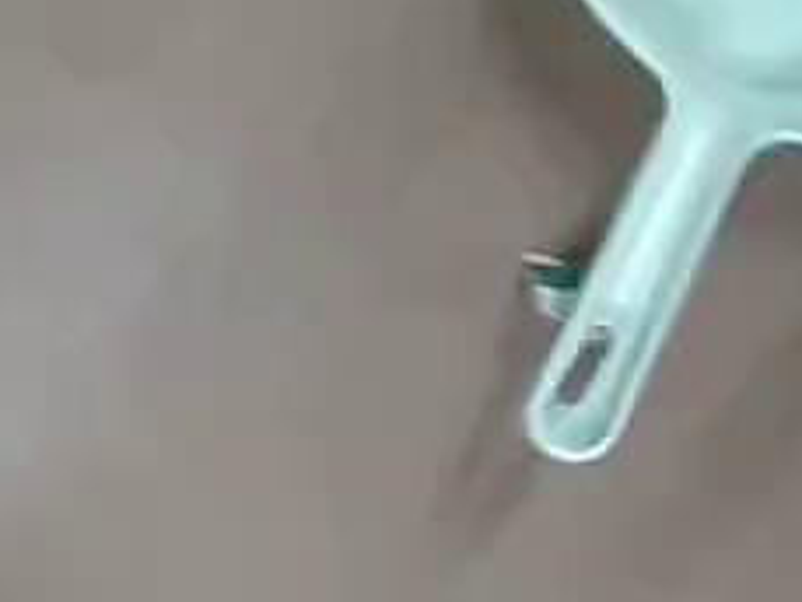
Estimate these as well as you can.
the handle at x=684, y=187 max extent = 13 cm
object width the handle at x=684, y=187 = 3 cm
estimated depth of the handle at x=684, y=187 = 46 cm
